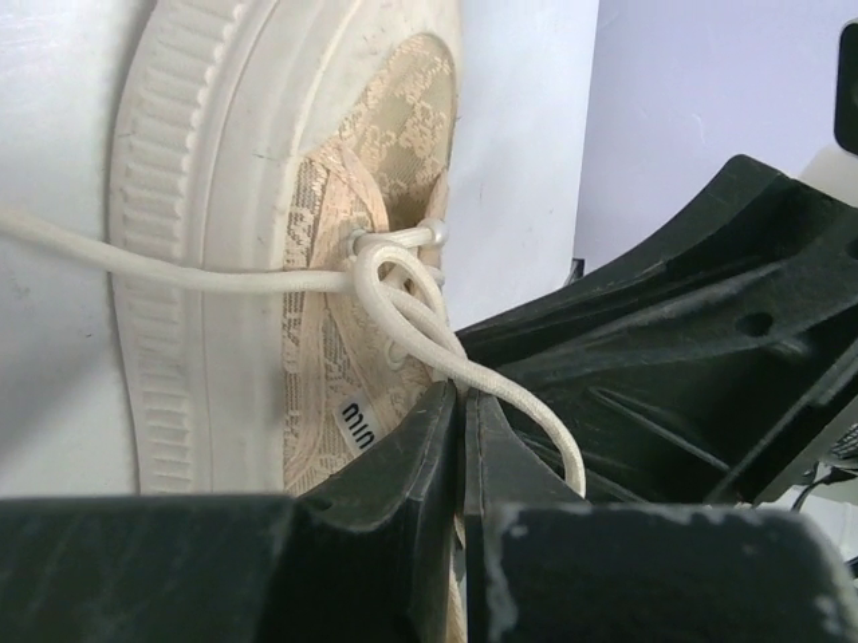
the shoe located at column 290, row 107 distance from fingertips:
7.9 centimetres
